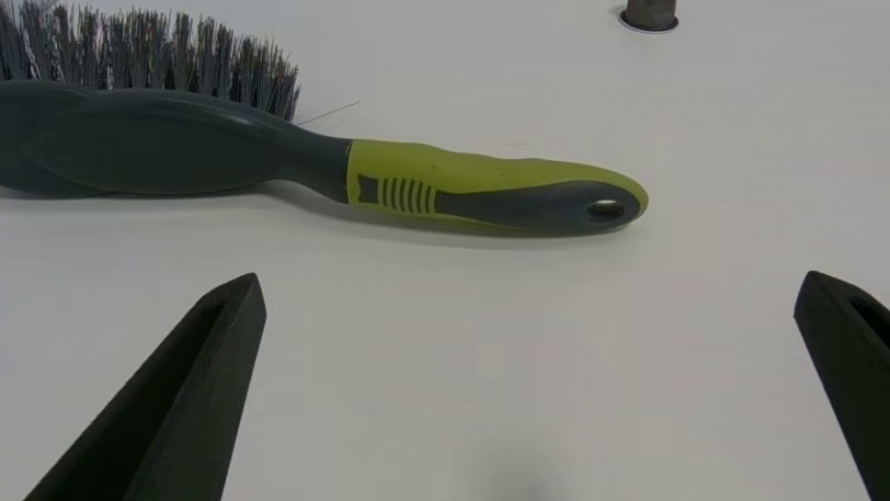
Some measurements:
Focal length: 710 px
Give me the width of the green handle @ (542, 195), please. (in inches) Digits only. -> 1.0
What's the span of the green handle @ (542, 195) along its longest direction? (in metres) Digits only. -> 0.114
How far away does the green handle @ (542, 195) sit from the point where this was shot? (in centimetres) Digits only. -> 26.5
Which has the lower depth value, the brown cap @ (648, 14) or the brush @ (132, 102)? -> brush
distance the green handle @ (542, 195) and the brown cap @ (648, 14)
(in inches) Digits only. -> 8.6
